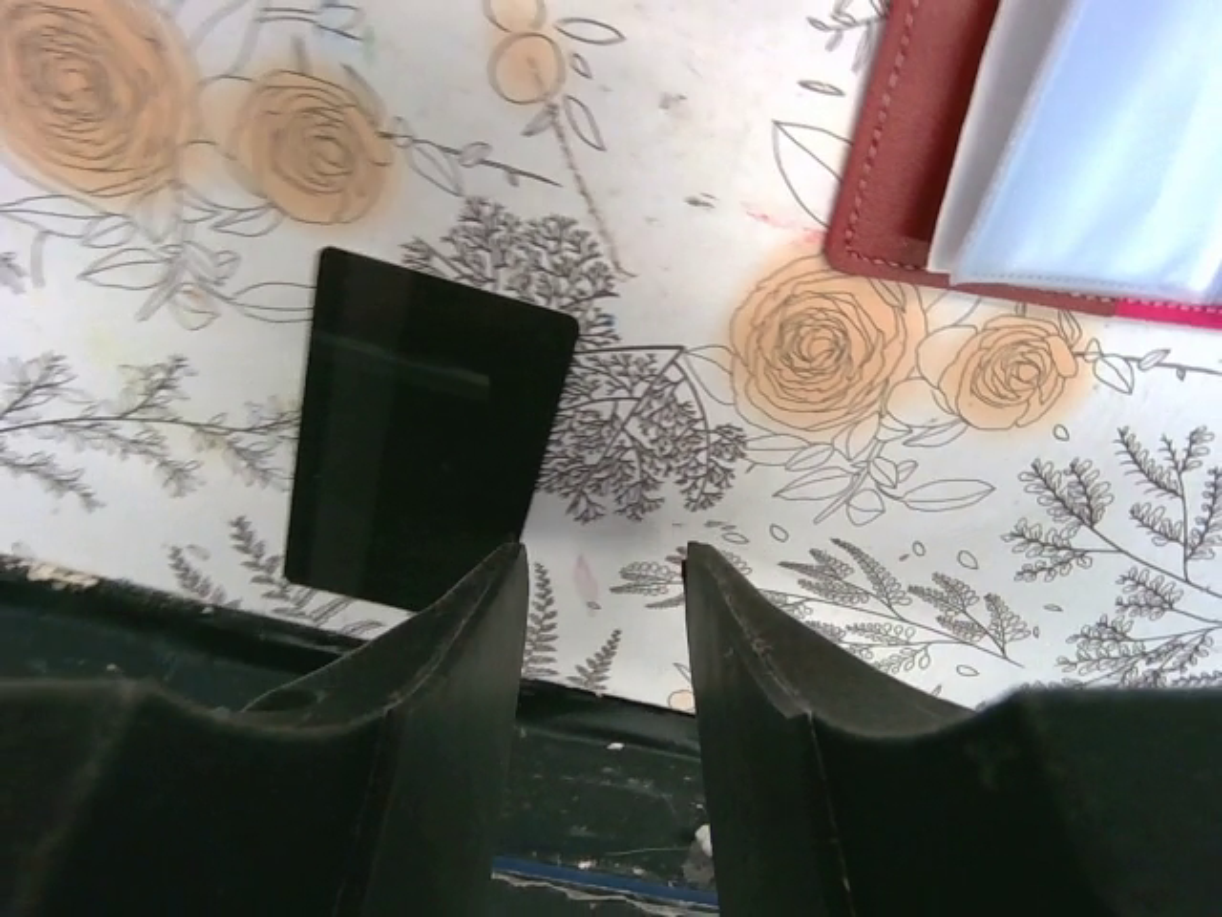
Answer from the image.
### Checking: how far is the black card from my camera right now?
Approx. 0.16 metres

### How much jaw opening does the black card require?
Approx. 0.05 metres

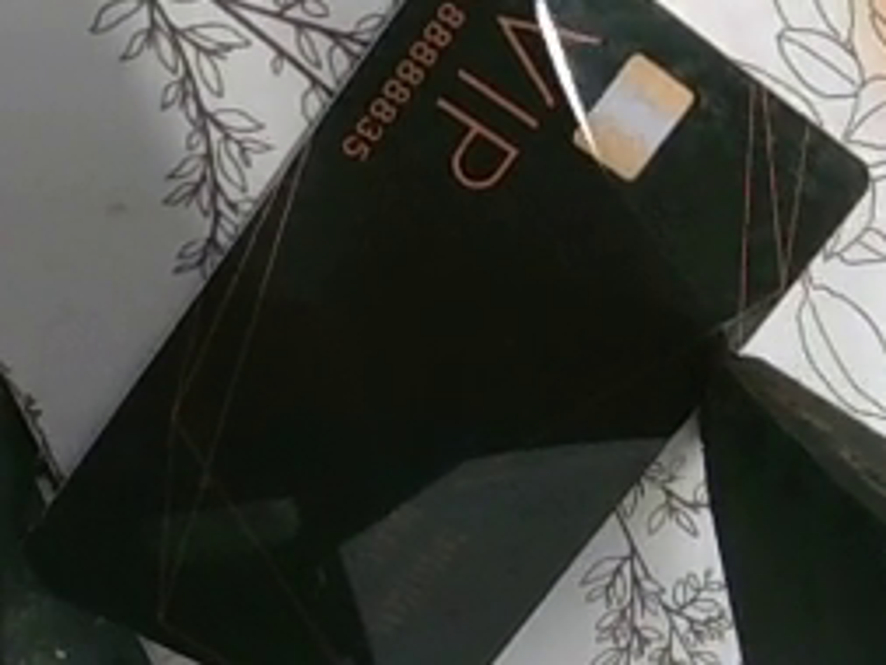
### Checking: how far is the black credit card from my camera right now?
Approx. 0.14 metres

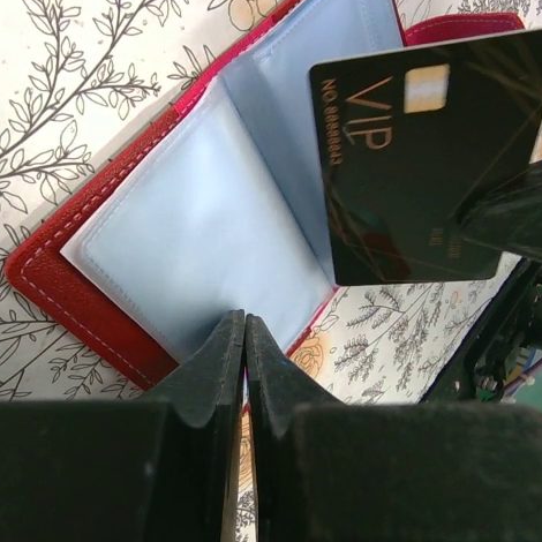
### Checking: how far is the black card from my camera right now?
Approx. 0.11 metres

